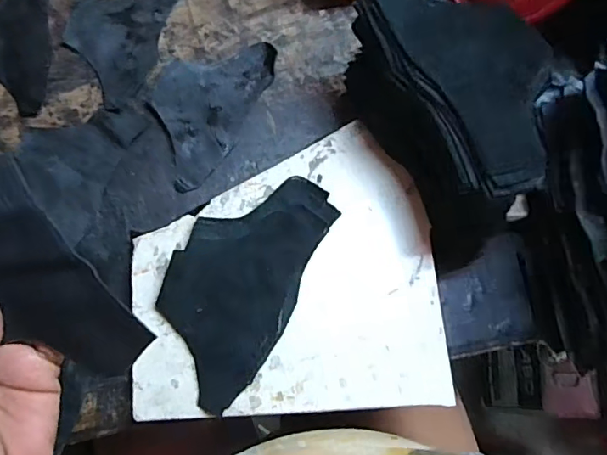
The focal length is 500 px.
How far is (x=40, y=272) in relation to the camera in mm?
232

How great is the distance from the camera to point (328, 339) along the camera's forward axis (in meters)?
0.35

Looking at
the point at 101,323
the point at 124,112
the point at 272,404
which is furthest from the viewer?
the point at 124,112

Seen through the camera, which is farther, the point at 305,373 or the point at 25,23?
the point at 25,23

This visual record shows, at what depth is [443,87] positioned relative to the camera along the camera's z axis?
33.8 centimetres

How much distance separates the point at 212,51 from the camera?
0.44m

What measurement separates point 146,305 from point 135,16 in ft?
0.85

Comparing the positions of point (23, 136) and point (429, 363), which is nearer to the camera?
point (429, 363)

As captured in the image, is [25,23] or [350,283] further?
[25,23]

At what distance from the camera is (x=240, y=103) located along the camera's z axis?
427mm

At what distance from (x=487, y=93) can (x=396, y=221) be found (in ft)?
0.33

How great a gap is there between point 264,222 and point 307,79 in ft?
0.50

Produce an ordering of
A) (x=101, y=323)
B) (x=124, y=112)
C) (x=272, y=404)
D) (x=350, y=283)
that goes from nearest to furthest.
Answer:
(x=101, y=323)
(x=272, y=404)
(x=350, y=283)
(x=124, y=112)

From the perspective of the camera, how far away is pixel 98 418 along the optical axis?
1.081 feet

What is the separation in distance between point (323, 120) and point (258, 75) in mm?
66

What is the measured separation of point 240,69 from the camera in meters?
0.43

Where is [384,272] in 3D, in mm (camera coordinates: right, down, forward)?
(56, 35, 372)

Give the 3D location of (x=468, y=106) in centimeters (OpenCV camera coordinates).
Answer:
(10.0, -7.3, 33.8)

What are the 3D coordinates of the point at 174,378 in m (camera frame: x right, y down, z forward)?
(-0.090, 0.104, 0.326)

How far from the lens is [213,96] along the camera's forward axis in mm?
424

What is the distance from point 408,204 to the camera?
394 mm

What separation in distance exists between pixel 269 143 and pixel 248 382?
0.20 metres

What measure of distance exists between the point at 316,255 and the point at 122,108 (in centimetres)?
20.1
